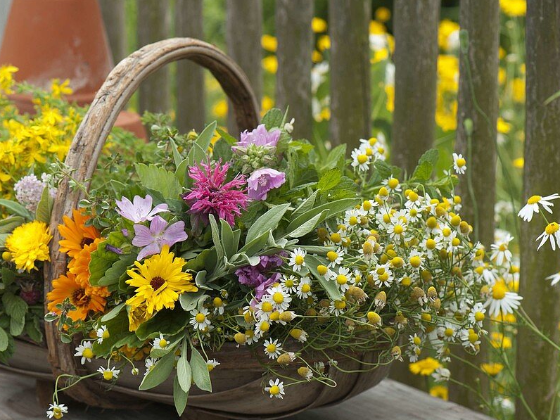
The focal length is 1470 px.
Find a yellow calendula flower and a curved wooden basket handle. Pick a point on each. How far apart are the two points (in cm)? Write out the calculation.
Yellow calendula flower: at (160, 281), depth ≈ 143.5 cm
Curved wooden basket handle: at (105, 124), depth ≈ 152.5 cm
Offset in the image plane ≈ 17.2 cm
Depth offset = 152.5 − 143.5 = 9.0 cm
Total distance = √(offset in the image plane² + depth offset²) = √(17.2² + 9.0²) = 19.4 cm
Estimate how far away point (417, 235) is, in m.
1.504
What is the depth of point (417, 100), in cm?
187.8
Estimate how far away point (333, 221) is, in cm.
150.2
